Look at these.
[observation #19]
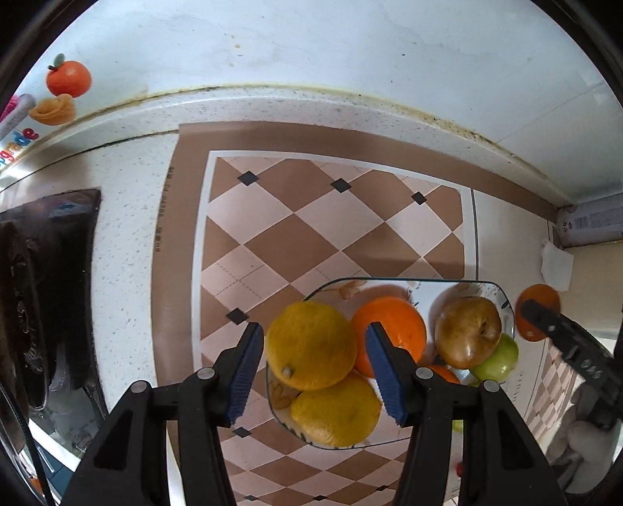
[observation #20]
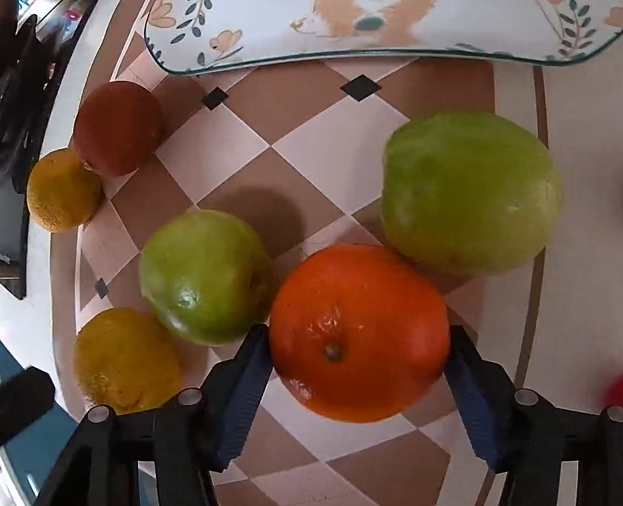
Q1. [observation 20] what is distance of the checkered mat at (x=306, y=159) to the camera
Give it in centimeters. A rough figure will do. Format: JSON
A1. {"result_cm": 15}

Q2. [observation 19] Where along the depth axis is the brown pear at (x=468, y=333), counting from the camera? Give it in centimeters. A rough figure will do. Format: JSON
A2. {"result_cm": 16}

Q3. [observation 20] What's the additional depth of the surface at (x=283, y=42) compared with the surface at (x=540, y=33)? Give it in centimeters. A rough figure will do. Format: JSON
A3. {"result_cm": 4}

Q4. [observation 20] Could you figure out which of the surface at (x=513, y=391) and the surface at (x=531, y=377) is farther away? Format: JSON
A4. {"result": "surface at (x=531, y=377)"}

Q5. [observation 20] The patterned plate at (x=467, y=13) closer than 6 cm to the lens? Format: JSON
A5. {"result": false}

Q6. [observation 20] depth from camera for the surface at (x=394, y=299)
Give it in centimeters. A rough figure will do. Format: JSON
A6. {"result_cm": 9}

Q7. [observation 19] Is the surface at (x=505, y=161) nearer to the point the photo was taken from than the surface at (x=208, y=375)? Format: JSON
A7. {"result": false}

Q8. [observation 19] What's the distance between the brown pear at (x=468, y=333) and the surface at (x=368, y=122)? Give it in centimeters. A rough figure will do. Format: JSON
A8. {"result_cm": 21}

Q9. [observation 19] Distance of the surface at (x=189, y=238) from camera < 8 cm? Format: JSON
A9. {"result": false}

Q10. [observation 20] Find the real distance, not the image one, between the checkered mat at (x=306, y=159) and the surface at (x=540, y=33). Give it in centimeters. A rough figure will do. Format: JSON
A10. {"result_cm": 13}

